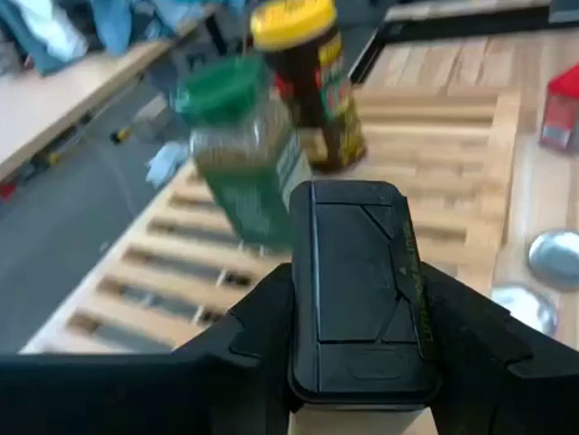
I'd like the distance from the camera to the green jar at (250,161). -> Estimated at 7.5 inches.
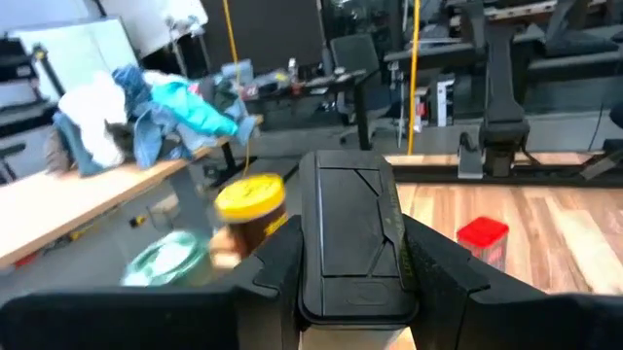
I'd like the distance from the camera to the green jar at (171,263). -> Estimated at 6.7 inches.
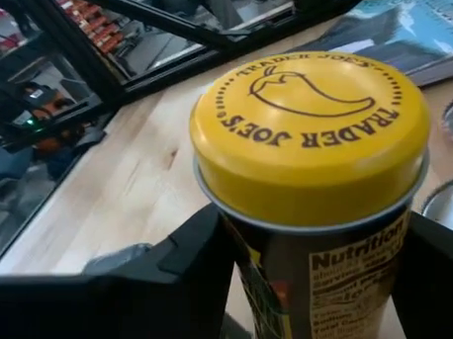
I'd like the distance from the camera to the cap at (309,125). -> Estimated at 2.1 inches.
